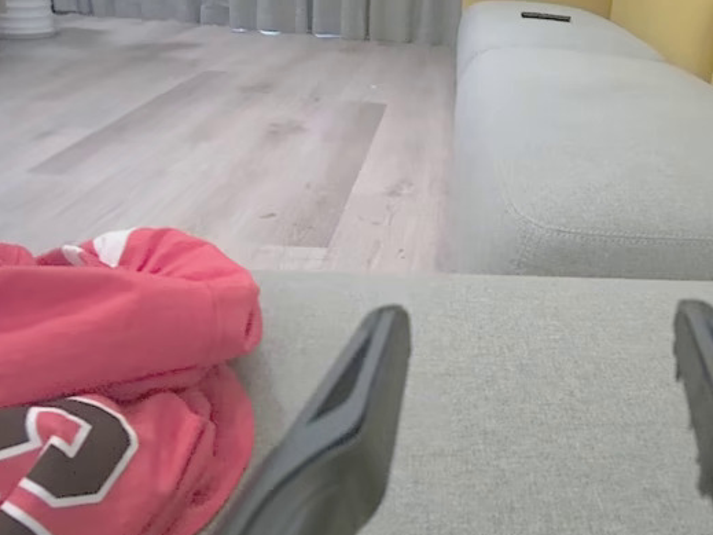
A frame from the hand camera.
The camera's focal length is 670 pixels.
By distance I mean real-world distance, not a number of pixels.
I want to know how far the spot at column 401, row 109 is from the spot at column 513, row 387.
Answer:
about 2168 millimetres
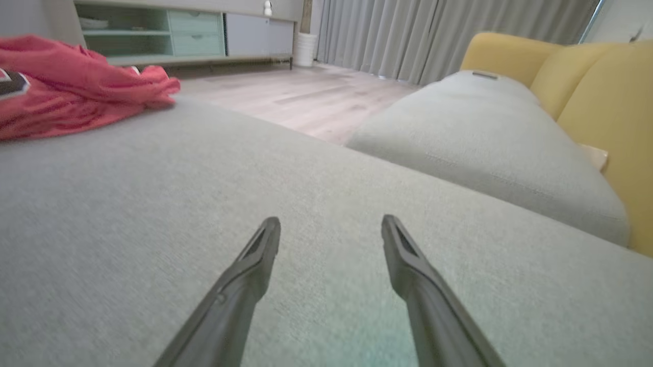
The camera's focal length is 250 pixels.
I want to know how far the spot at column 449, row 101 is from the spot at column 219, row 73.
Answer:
about 2276 millimetres
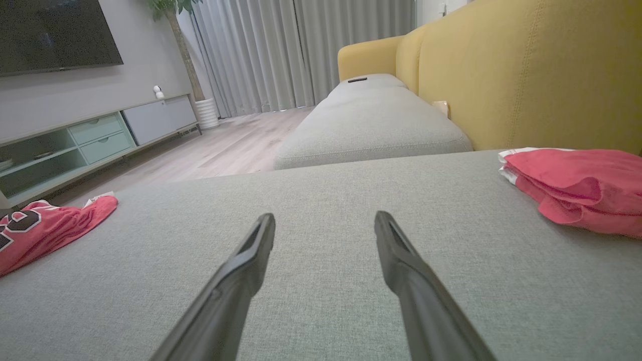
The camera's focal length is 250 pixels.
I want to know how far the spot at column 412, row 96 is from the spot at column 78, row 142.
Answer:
about 2283 millimetres
